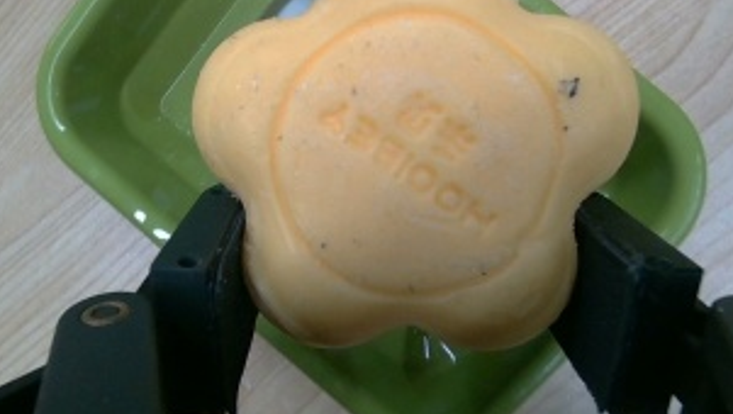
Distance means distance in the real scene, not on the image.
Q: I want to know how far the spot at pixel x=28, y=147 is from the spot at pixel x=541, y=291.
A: 0.151 m or so.
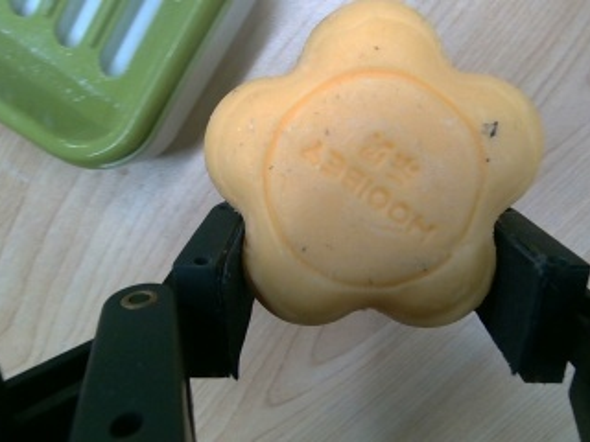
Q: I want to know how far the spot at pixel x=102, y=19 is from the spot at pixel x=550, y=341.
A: 0.152 m or so.
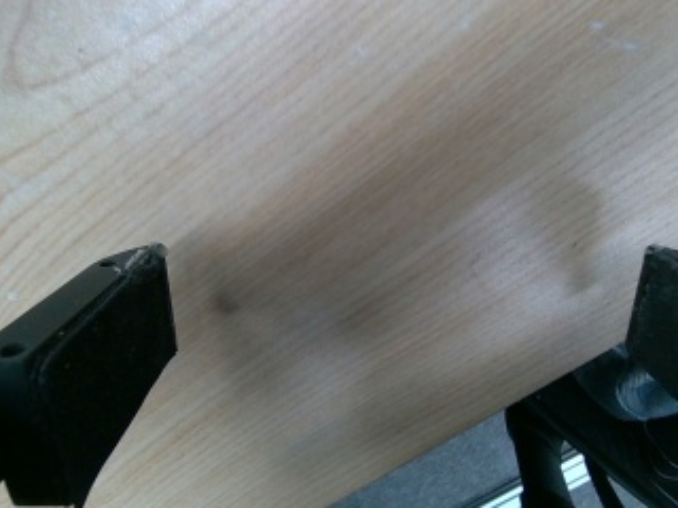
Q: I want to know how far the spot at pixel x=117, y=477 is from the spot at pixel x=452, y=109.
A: 0.130 m or so.
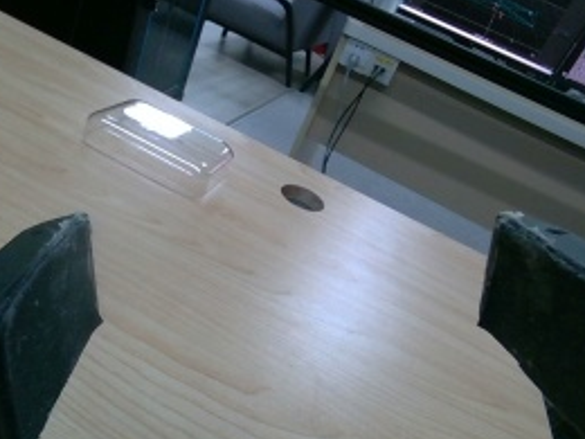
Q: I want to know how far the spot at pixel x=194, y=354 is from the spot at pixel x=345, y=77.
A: 1.341 m or so.
